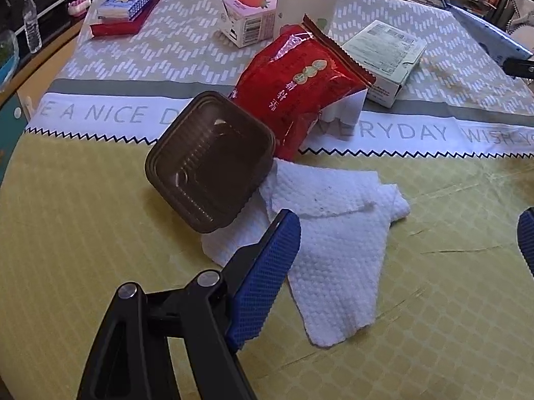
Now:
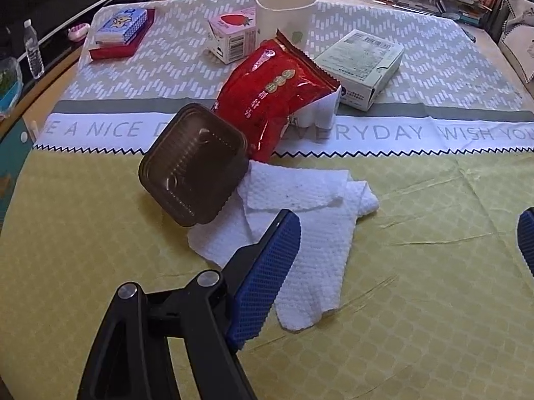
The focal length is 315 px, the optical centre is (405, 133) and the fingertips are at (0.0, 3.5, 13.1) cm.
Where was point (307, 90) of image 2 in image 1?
[340, 84]
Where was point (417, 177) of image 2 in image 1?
[445, 181]
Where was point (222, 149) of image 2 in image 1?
[240, 143]
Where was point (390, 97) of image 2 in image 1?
[413, 93]
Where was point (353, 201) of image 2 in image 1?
[385, 206]
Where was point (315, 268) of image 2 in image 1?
[347, 279]
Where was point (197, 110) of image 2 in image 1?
[215, 99]
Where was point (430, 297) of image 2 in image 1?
[462, 308]
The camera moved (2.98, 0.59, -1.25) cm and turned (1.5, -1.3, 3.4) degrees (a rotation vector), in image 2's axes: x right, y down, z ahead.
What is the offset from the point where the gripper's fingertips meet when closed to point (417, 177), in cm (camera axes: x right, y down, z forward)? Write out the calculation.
Match in image 1: (445, 181)
Lens distortion: small
With the camera's turn undone = (445, 181) rotated by (-1.5, 1.3, -3.4) degrees = (456, 187)
Parallax in x = 456 - 417 = 39 px
Pixels from centre = 456 - 405 = 51 px
Depth = (focal length × move right - pixels from centre × move ahead) / parallax = (315 × 2.98 - 51 × (-1.25)) / 39 = (938.7 - (-63.75)) / 39 = 1002.45 / 39 = 25.7 cm
Right of the camera = (x - centre x) × depth / focal length = (417 - 405) × 25.7 / 315 = 1.0 cm
Down from the camera = (y - centre y) × depth / focal length = (177 - 133) × 25.7 / 315 = 3.6 cm
From the fingertips = (right, down, depth) - fingertips = (1.0, 3.6, 25.7) - (0.0, 3.5, 13.1) = (1.0, 0.1, 12.6) cm
Between the fingers? no
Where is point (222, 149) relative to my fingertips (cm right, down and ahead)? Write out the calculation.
Match in image 1: (240, 143)
Lens distortion: too large to triangulate
Estimated depth ≈ 18.0 cm
Right of the camera ≈ -11.9 cm
Down from the camera ≈ 1.1 cm
From the fingertips = (right, down, depth) - fingertips = (-11.9, 1.1, 18.0) - (0.0, 3.5, 13.1) = (-11.9, -2.4, 4.9) cm
Between the fingers? no
